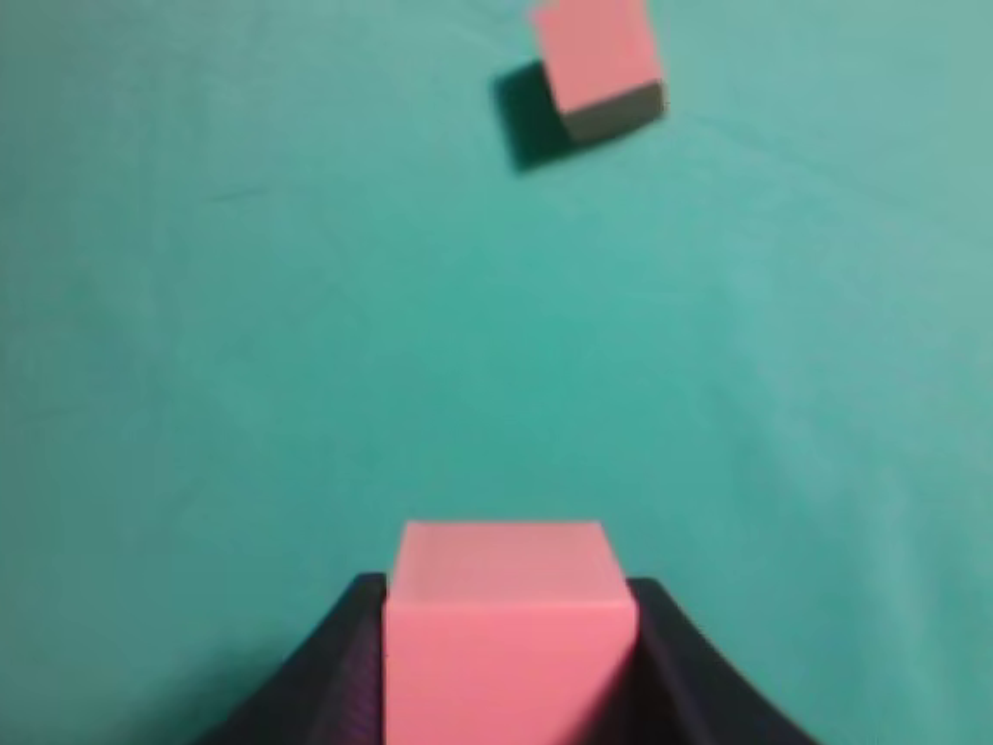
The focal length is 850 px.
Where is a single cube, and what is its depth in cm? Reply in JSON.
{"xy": [595, 64], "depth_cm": 23.5}
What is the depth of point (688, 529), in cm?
25.5
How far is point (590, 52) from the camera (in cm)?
23.5
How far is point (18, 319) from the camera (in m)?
0.301
